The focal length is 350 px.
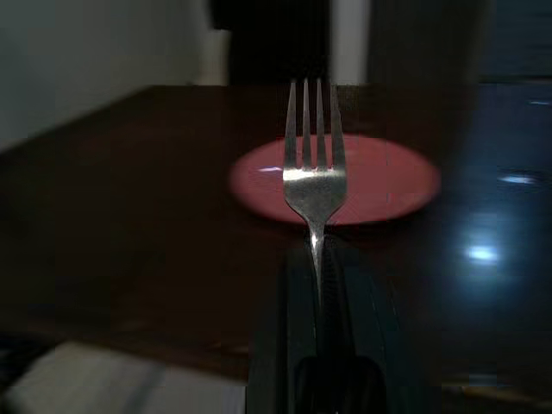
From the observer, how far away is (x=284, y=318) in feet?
0.245

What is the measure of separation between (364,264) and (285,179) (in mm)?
51

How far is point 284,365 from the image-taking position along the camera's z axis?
6.6 cm

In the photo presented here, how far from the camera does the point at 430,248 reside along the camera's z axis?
300 millimetres

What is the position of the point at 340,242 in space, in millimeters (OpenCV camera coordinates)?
(17, 11, 99)

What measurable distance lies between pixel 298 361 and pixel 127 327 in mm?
230

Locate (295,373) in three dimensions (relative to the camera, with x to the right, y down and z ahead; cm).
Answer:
(0.3, 3.2, 6.4)

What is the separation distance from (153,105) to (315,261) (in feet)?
2.768

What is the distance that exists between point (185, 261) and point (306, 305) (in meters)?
0.250

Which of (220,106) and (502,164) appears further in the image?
(220,106)

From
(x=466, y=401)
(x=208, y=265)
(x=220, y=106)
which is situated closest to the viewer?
(x=466, y=401)

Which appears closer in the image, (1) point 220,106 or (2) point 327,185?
(2) point 327,185

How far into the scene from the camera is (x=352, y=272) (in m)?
0.083

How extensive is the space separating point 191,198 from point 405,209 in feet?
0.759

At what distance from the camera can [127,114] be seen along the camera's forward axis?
0.819 m

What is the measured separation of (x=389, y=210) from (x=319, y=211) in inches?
9.12

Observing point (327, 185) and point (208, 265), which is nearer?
point (327, 185)

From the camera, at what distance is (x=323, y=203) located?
119 mm

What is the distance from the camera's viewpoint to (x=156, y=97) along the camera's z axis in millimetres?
890

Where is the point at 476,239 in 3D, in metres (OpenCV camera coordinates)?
(0.174, 0.032, 0.306)

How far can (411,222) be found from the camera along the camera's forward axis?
33.3cm

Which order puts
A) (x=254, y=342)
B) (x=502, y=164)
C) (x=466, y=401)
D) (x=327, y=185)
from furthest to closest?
(x=502, y=164) → (x=466, y=401) → (x=327, y=185) → (x=254, y=342)

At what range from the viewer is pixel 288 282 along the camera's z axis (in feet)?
0.270
